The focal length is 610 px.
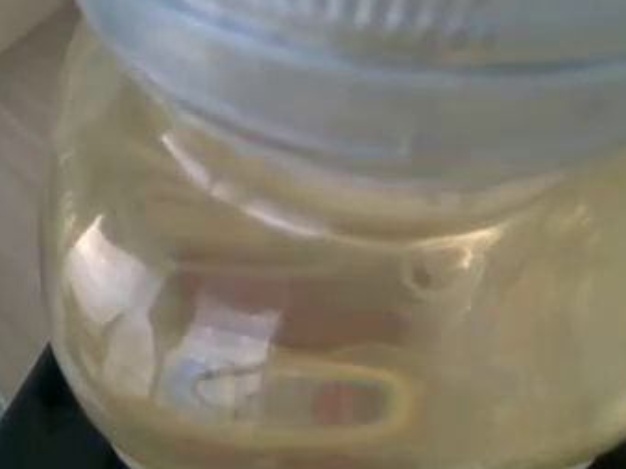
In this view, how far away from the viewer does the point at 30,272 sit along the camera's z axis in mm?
390

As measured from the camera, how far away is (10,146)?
0.47 meters

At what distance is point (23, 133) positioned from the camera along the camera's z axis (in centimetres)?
47.6

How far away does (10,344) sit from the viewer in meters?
0.36

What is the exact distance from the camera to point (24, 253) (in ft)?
1.31
